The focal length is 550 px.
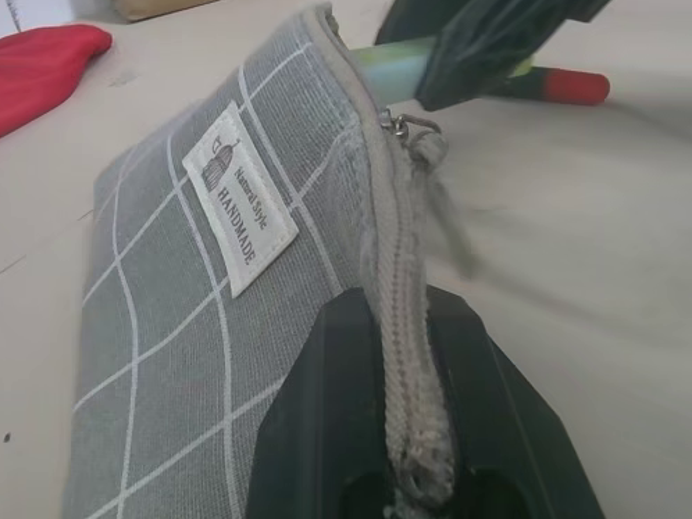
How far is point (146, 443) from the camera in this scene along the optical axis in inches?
5.15

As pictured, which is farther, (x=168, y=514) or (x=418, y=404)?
(x=168, y=514)

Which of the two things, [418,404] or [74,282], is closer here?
[418,404]

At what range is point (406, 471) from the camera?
0.193ft

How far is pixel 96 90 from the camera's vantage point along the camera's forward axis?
0.424 metres

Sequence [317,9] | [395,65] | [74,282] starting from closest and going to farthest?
[317,9]
[395,65]
[74,282]

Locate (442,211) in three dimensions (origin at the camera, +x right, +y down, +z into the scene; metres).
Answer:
(0.040, -0.020, 0.227)

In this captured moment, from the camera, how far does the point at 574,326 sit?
0.170m

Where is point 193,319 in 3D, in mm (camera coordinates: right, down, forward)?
(-40, 16, 141)

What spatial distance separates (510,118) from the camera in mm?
287

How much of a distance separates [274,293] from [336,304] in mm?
43

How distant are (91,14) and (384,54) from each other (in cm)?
62.3

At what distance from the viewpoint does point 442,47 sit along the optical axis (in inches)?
6.84

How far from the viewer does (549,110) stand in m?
0.291

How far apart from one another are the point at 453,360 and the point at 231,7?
0.618 meters

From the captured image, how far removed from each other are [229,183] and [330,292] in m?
0.056

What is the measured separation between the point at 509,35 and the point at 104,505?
17.6 cm

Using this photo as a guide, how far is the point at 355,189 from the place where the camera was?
0.324 feet

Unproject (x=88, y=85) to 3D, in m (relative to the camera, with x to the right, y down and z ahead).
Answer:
(-0.210, -0.143, 0.440)

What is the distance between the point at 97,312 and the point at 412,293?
0.151m

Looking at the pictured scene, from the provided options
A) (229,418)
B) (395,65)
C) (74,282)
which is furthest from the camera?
(74,282)

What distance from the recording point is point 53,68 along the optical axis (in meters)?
0.417

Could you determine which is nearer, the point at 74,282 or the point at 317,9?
the point at 317,9
